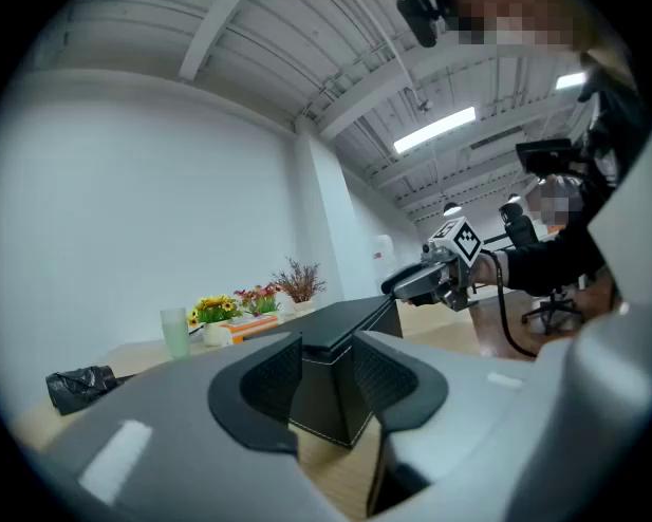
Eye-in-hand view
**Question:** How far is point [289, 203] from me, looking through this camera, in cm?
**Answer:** 136.4

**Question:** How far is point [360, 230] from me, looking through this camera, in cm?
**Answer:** 239.0

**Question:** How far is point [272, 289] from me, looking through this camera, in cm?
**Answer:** 60.4

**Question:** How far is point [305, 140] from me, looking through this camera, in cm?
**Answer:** 146.4

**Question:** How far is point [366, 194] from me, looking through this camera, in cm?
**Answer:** 289.8

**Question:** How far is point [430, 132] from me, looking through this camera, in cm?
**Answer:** 142.9

